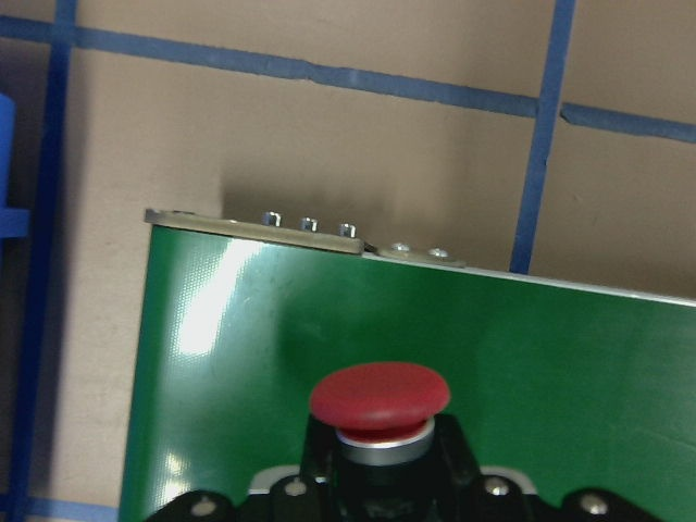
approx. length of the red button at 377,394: 0.040 m.
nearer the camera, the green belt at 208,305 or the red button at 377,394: The red button.
